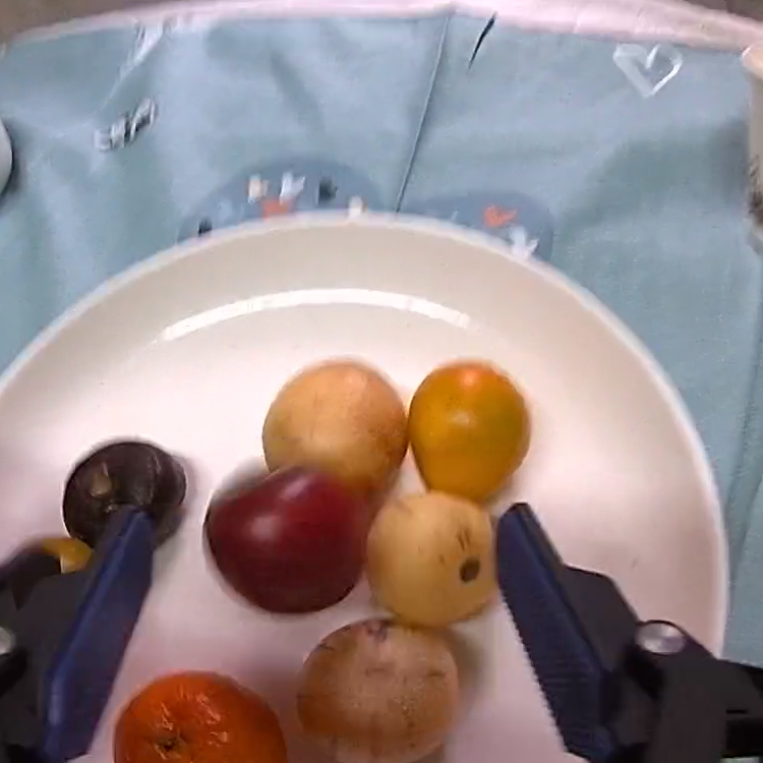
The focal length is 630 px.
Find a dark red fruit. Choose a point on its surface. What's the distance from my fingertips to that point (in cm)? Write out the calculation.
Where the fingertips would meet: pixel (333, 529), depth: about 12.9 cm
Dark red fruit: pixel (282, 538), depth: about 15.3 cm
Ahead = object depth - fingertip depth = 15.3 - 12.9 = 2.4 cm
Right of the fingertips: about -1.3 cm
Down from the fingertips: about 0.9 cm
Straight-line distance = sqrt(ahead^2 + right^2 + down^2) = sqrt(2.4^2 + (-1.3)^2 + 0.9^2) = 2.9 cm
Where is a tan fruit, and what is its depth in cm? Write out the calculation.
Pixel: (338, 419)
Opposite edges: (272, 404), (407, 439)
Size in the image = sqrt((407 - 272)^2 + (439 - 404)^2) = 139 px
Actual size: about 4.2 cm
Distance from the camera = focal length * actual size / size in the image = 630 * 4.2 / 139 = 19.0 cm
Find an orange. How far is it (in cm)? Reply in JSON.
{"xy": [202, 759], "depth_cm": 12.4}
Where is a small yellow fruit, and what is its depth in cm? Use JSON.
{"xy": [428, 562], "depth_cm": 14.9}
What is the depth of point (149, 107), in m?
0.36
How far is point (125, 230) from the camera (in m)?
0.30
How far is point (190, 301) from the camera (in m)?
0.24
